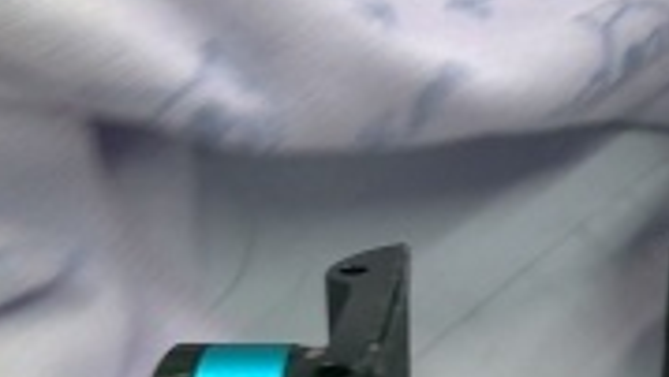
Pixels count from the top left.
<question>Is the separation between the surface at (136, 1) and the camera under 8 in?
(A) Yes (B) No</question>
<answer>(A) Yes</answer>
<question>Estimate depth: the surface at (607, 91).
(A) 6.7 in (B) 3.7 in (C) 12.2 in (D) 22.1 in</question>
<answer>(A) 6.7 in</answer>
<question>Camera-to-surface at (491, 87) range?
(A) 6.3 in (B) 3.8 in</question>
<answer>(A) 6.3 in</answer>
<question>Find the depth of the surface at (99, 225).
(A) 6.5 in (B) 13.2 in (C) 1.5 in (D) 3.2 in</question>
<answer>(A) 6.5 in</answer>
